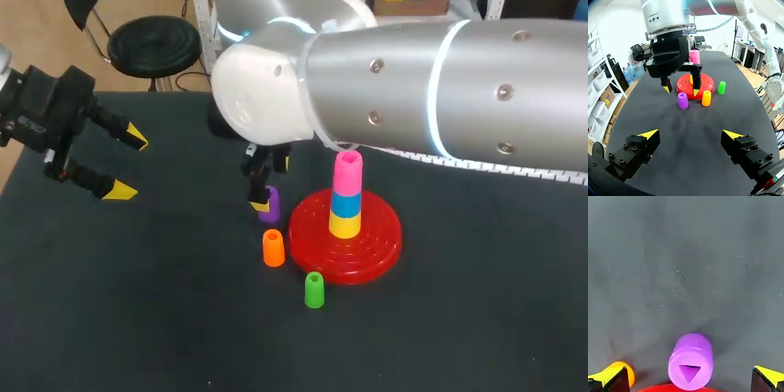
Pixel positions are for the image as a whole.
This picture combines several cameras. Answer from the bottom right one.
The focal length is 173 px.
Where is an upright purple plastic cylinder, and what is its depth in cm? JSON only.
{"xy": [690, 360], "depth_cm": 10.8}
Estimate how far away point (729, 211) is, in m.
0.155
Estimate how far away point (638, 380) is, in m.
0.163
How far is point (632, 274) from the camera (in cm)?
16.2
